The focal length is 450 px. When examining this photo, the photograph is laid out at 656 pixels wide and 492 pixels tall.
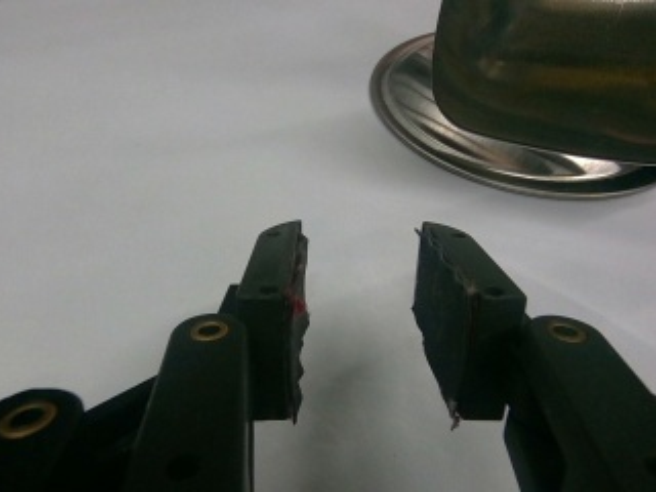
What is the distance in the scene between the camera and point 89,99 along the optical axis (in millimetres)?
218

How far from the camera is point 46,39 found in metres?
0.259

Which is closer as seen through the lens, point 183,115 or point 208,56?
point 183,115

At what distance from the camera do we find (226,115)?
210 mm

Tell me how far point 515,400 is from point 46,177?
19.0cm

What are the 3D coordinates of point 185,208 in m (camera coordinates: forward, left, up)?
(0.169, 0.055, 0.014)

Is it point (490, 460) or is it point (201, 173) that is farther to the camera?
point (201, 173)

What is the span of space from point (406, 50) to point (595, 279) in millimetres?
156

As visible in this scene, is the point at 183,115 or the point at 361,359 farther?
the point at 183,115

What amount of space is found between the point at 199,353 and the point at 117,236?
4.51 inches

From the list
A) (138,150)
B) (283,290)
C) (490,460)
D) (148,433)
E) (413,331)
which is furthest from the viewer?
(138,150)

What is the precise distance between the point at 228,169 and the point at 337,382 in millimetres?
102

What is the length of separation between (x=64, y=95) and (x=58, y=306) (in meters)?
0.133

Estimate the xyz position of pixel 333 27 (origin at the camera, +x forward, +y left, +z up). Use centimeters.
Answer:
(27.2, -0.3, 13.4)

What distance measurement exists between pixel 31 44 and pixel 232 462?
0.992ft

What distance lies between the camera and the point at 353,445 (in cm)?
11.4

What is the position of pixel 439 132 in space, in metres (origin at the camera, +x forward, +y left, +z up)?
(0.195, -0.049, 0.050)

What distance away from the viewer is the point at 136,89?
0.225 m

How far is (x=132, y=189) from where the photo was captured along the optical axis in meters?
0.176

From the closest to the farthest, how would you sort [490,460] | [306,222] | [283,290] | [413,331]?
[283,290] → [490,460] → [413,331] → [306,222]

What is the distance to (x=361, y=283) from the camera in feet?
0.484

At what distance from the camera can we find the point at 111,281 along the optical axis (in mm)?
147

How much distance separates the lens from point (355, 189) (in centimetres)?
17.8
